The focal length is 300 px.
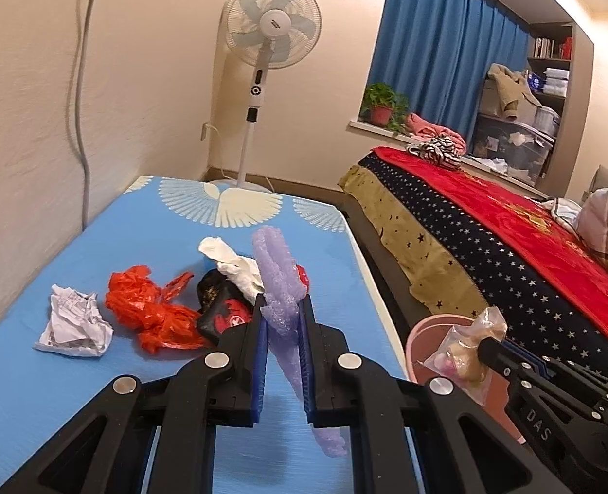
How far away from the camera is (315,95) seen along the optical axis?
57.53 inches

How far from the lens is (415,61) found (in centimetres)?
195.6

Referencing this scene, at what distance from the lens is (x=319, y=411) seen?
0.067 metres

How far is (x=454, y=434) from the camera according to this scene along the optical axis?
0.051m

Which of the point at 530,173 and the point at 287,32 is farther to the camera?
the point at 530,173

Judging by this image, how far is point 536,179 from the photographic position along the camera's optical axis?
1953 millimetres

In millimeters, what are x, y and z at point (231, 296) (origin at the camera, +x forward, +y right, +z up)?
(295, -73, -51)

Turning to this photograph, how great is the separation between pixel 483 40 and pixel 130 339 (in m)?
3.057

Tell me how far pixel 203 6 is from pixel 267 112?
2.639 ft

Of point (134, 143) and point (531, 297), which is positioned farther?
point (134, 143)

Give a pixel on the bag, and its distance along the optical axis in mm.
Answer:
(467, 344), 184 mm

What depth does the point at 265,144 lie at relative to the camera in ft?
5.109

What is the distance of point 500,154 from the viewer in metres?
1.980

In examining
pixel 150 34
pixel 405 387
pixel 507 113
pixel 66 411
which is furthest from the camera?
pixel 507 113

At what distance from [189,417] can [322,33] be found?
1694 mm

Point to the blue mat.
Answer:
(41,378)

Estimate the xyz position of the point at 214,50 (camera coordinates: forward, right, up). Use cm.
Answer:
(101.8, -36.6, 82.2)

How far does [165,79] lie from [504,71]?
2.641 meters

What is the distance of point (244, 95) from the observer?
1414 millimetres
